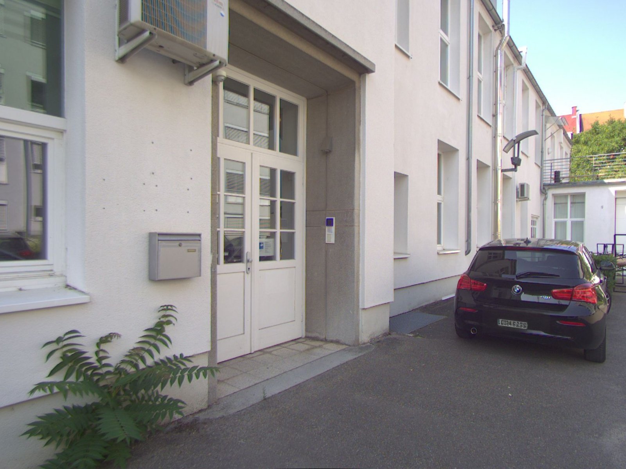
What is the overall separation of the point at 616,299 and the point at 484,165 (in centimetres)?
487

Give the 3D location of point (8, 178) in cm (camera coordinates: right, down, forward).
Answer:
(-194, -34, 251)

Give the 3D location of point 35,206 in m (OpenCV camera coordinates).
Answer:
(-1.84, -0.18, 2.61)

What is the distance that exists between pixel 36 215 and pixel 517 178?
15693 mm

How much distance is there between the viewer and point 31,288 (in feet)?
8.41

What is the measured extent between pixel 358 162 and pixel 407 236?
280 cm

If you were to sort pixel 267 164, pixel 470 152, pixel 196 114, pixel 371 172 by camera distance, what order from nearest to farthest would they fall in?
pixel 196 114
pixel 267 164
pixel 371 172
pixel 470 152

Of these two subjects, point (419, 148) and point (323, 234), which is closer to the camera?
point (323, 234)

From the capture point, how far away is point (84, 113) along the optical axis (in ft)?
8.02

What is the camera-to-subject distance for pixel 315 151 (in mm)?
5252

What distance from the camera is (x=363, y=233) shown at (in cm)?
504

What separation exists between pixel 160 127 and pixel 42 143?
75cm

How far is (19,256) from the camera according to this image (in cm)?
255

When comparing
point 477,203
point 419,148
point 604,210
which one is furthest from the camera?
point 604,210

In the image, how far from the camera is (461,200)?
9.76 meters

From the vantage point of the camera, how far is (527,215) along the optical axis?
16315 millimetres

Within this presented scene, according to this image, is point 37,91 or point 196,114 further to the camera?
point 196,114

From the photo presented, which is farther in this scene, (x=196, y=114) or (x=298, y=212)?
(x=298, y=212)

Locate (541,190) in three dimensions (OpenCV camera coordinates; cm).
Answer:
(1090, -203, 1811)

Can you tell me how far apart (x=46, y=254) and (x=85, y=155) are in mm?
737

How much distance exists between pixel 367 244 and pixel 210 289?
2109 mm

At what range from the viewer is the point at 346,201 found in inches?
196

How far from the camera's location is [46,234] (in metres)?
2.66
